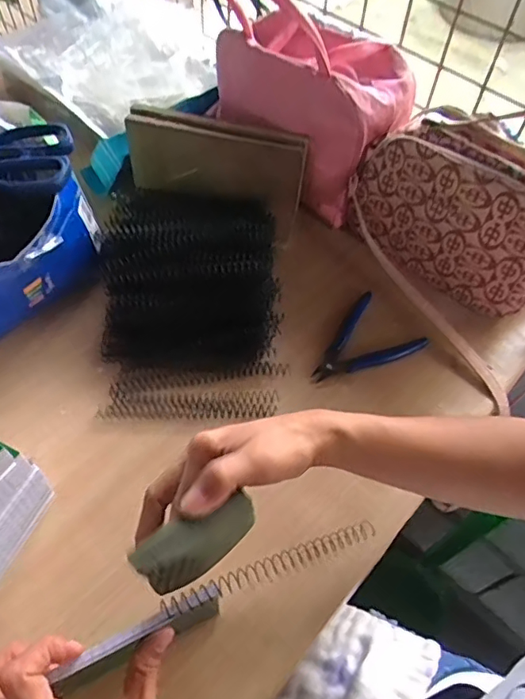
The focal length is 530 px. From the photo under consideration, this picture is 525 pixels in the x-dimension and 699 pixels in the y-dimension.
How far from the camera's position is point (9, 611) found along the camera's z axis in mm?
396

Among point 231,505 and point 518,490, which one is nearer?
point 231,505

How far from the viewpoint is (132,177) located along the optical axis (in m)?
0.639

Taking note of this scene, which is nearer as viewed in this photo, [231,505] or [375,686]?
[231,505]

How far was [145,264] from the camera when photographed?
1.656 ft

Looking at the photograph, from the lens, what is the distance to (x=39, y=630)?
0.389 m

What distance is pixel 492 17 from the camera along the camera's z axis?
547 mm

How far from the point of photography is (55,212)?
453 mm

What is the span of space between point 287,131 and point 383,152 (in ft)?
0.351

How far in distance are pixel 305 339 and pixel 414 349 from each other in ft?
0.374

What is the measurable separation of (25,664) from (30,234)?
1.027 feet

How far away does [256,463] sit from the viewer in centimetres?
31.6

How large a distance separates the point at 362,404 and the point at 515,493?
179 mm

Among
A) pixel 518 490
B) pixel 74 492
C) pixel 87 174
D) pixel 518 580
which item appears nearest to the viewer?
pixel 518 490

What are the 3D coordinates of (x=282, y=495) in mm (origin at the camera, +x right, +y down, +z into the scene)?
(17, 123, 451)

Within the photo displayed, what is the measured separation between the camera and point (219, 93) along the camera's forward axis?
2.041 feet

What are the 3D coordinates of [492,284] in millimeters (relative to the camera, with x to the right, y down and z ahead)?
(241, -68, 556)

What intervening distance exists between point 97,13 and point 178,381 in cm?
63.4

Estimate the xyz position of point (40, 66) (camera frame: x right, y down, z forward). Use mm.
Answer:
(-302, -383, 716)

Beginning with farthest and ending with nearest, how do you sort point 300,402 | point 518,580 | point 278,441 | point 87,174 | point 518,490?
point 518,580
point 87,174
point 300,402
point 518,490
point 278,441

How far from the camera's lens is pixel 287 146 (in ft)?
1.866

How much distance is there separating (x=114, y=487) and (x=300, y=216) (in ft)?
1.259

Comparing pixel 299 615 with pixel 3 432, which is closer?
pixel 299 615
